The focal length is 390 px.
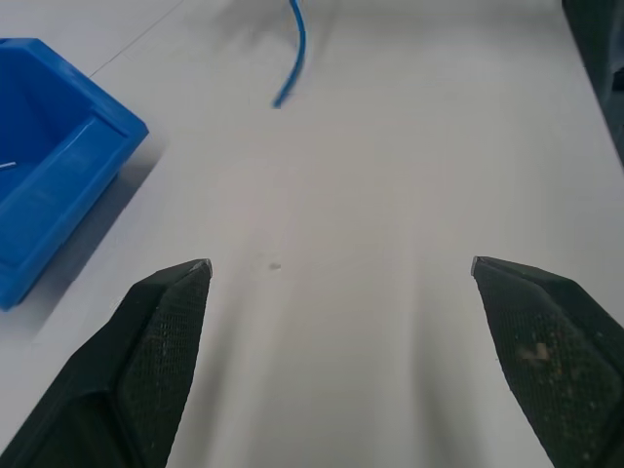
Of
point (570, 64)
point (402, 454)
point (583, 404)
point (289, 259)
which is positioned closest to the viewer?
point (583, 404)

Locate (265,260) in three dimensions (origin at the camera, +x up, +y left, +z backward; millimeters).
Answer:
(-13, 24, -197)

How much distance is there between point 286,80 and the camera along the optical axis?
297 millimetres

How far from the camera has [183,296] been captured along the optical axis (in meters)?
0.08

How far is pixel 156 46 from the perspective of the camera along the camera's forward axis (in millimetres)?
370

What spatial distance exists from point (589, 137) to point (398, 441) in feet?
0.71

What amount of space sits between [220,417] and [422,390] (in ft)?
0.26

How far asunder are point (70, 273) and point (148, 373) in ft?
0.57

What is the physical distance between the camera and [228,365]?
0.543 ft

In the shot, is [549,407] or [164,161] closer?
[549,407]

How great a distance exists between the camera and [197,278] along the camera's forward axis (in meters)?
0.09

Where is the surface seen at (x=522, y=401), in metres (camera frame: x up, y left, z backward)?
(-0.034, -0.044, -0.079)

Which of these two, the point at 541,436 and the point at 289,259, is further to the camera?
the point at 289,259

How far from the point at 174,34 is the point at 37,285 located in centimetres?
28.9

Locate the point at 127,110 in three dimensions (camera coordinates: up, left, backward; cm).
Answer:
(7.5, 11.0, -22.7)

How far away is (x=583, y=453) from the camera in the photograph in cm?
6.1

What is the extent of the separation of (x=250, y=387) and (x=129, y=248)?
0.354ft

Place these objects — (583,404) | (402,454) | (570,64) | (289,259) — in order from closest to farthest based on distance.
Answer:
(583,404)
(402,454)
(289,259)
(570,64)

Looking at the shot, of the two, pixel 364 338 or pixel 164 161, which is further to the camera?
pixel 164 161

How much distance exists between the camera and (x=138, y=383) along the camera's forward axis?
62 mm

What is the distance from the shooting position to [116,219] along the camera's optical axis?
0.23 meters

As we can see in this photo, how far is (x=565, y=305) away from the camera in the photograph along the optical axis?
6.8 centimetres
